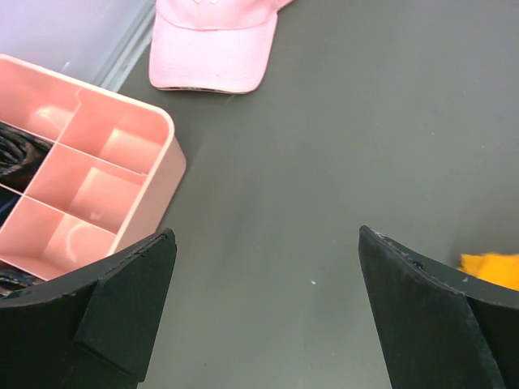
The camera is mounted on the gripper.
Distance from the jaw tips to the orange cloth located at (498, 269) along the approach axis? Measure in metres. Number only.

0.066

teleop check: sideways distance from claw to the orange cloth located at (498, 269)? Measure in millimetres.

234 to the right

